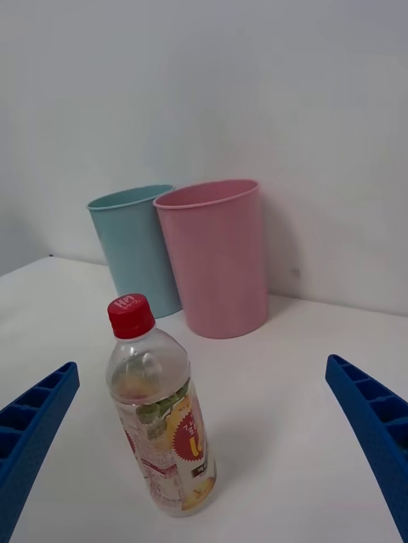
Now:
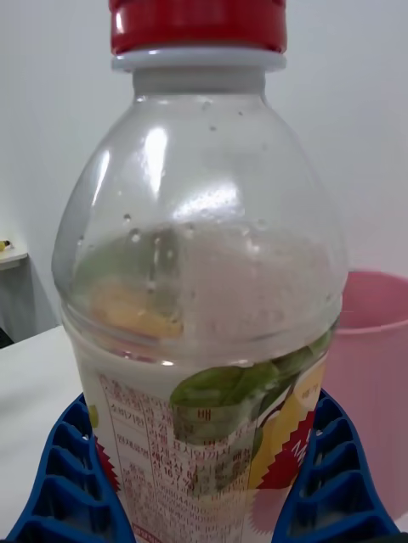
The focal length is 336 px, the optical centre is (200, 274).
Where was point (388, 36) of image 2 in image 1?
[225, 15]
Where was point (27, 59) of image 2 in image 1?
out of view
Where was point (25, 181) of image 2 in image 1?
out of view
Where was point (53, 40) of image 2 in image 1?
out of view
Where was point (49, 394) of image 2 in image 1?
[11, 315]
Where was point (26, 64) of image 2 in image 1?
out of view
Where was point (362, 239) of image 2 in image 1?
[230, 160]
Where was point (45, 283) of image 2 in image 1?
out of view
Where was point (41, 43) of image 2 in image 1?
out of view
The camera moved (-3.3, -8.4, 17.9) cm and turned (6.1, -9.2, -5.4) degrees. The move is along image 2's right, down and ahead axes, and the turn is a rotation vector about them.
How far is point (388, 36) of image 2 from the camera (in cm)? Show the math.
Same point in image 1: (225, 15)
Lens distortion: too large to triangulate
Estimated depth ~ 31.5 cm
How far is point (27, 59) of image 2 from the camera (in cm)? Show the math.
Same point in image 1: out of view, so can't triangulate
Estimated depth ~ 89.4 cm
